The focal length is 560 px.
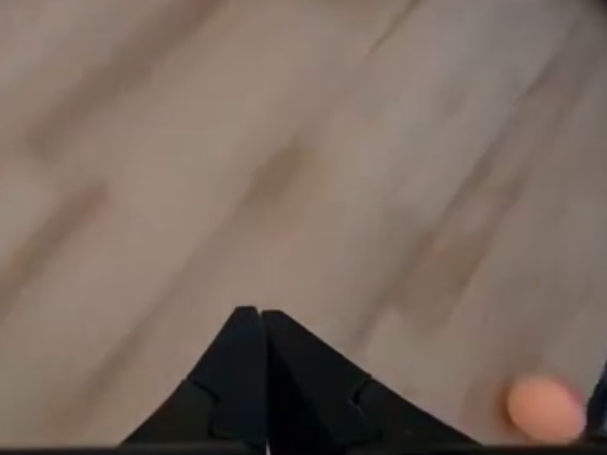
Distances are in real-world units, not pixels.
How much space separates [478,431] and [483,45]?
0.34 metres

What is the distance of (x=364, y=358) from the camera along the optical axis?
0.43 metres

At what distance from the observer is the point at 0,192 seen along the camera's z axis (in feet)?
1.08

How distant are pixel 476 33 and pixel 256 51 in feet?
0.75

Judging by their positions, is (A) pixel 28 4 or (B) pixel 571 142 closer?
(A) pixel 28 4

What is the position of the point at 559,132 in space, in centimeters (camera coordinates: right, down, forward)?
(23.7, -8.9, 57.7)

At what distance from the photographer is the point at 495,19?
1.878ft

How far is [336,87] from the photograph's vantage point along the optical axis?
0.47 m

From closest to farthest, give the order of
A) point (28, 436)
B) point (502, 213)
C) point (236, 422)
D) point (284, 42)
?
point (236, 422) → point (28, 436) → point (284, 42) → point (502, 213)

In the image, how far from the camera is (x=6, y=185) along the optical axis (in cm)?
33.3

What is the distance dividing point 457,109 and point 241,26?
0.681 feet

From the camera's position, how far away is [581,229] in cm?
56.1

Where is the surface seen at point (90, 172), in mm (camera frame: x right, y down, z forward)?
(-143, -38, 361)

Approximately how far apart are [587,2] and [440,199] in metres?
0.31

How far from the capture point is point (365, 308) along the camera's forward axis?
43.6cm

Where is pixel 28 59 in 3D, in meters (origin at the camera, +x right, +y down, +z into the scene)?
(-0.186, -0.114, 0.357)

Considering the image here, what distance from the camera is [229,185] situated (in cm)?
40.6

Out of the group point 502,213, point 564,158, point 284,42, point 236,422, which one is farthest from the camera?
point 564,158

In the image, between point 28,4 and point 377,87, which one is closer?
point 28,4

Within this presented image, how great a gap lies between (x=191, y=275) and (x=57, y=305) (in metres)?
0.09

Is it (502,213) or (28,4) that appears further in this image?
(502,213)

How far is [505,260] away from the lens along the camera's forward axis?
1.675 ft

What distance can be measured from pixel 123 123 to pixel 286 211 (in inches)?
5.29
